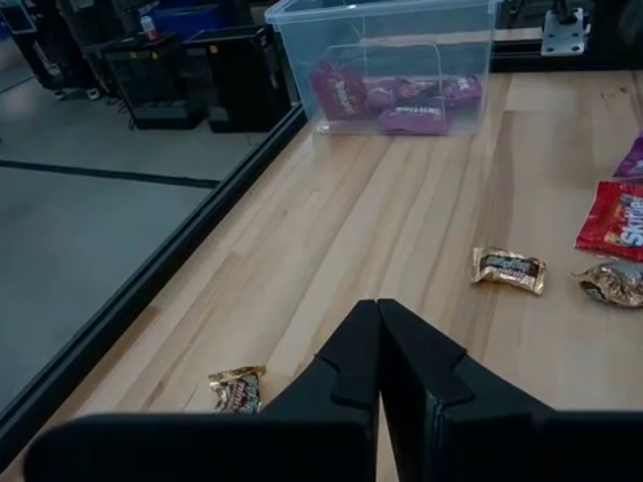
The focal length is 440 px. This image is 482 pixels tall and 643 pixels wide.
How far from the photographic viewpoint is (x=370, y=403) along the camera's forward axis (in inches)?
2.36

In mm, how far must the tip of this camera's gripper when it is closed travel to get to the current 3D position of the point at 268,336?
227

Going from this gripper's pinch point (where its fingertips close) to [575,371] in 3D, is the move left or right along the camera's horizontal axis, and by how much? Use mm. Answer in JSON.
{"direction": "right", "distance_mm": 141}

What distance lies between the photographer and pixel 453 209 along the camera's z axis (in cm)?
39.4

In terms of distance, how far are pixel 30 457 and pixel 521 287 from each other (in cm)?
31.9

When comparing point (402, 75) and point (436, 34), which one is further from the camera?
point (402, 75)

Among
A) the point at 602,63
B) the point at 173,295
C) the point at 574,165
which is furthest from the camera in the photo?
the point at 602,63

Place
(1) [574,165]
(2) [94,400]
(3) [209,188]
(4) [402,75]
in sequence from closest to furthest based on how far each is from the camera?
(2) [94,400], (1) [574,165], (4) [402,75], (3) [209,188]

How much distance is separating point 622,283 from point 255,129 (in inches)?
99.81

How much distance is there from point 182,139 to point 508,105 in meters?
2.52

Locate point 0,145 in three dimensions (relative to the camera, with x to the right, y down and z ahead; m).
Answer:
(-2.412, -0.720, 3.294)

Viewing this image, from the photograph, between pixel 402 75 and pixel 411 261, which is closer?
pixel 411 261

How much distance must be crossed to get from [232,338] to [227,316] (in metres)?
0.02

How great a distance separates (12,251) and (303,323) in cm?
235.1

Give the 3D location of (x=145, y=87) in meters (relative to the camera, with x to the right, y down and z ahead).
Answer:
(-1.131, -0.985, 2.808)

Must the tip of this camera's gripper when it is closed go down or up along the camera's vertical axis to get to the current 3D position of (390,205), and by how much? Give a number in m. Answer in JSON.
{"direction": "up", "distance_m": 0.054}

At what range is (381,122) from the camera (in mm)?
517

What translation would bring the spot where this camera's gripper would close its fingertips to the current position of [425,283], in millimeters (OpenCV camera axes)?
(68, 13, 225)

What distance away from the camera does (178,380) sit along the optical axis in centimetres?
31.0

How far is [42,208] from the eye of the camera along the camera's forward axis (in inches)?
95.32

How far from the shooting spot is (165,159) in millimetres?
2570

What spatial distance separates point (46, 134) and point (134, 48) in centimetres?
120.7

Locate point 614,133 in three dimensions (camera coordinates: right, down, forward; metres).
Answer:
(0.303, -0.112, 0.438)

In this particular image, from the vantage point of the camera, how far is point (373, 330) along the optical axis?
0.282 feet

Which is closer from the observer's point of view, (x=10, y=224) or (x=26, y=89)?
(x=10, y=224)

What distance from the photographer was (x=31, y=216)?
237.8 cm

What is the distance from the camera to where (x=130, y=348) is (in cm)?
34.2
